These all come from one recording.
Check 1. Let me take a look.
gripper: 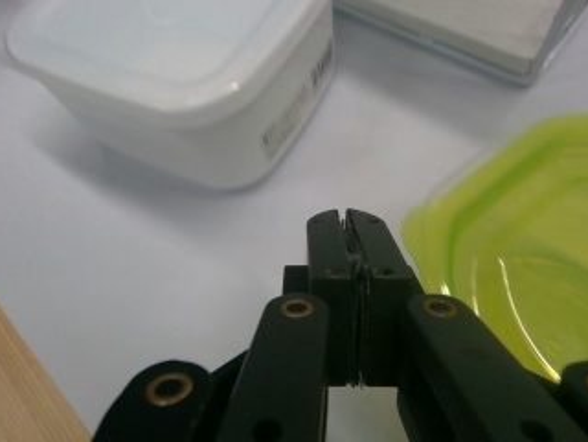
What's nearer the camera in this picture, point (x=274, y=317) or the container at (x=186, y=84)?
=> Point (x=274, y=317)
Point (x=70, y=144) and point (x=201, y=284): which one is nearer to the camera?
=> Point (x=201, y=284)
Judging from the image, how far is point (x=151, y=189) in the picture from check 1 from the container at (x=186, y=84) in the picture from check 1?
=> 7.9 centimeters
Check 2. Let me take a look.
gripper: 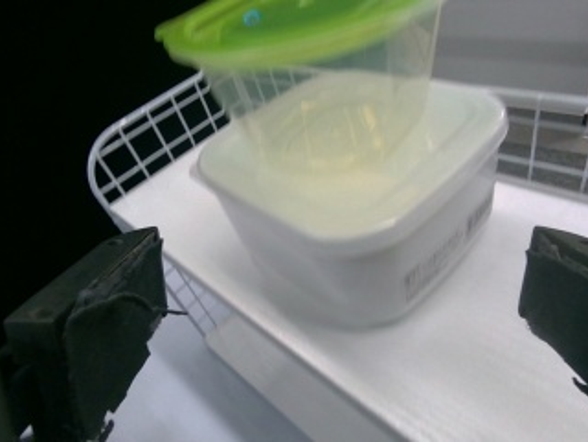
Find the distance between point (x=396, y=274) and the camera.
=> 14.9 centimeters
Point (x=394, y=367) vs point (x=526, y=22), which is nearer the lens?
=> Point (x=394, y=367)
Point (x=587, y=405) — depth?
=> 13.3 centimeters
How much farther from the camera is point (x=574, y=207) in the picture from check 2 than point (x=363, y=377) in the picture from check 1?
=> 11.6 centimeters
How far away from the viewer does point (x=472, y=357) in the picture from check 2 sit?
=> 15.5 centimeters
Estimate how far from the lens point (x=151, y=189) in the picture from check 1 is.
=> 20.7 centimeters
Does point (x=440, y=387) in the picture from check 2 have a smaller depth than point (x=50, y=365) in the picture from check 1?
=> Yes
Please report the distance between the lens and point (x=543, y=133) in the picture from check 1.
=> 17.7 centimeters
